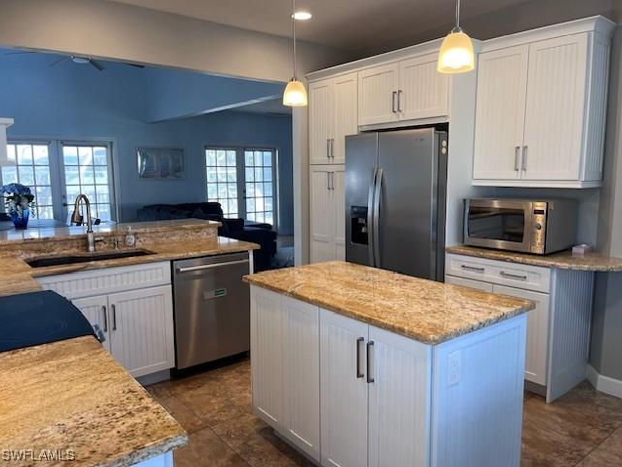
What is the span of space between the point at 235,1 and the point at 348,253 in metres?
2.08

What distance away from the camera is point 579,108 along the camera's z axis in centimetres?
283

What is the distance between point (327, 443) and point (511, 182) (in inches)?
85.1

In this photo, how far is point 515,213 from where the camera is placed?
121 inches

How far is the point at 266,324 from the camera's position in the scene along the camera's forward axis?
238 centimetres

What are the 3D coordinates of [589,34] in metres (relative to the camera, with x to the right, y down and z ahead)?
(1.64, -1.17, 2.77)

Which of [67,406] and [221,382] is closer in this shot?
[67,406]

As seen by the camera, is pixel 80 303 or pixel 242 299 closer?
pixel 80 303

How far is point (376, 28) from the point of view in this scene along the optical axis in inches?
159

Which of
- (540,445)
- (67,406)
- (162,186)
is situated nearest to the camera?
(67,406)

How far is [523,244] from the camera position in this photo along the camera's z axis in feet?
9.94

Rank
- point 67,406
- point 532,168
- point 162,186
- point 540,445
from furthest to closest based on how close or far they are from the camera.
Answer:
point 162,186
point 532,168
point 540,445
point 67,406

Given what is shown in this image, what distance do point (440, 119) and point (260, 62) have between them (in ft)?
5.64

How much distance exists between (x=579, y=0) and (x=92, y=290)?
3.69 meters

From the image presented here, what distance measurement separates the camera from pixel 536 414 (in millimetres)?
2806

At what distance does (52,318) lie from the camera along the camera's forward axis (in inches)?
66.8

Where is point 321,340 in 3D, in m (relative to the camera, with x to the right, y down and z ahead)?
(0.05, 0.47, 2.05)

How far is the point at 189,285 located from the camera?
129 inches

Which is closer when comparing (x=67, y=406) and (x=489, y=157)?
(x=67, y=406)

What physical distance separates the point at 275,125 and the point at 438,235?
291 inches

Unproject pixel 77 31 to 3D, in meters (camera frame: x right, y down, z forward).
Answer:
(-1.59, -1.38, 3.20)

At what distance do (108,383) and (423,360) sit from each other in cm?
99

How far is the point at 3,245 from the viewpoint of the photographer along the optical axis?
309 centimetres
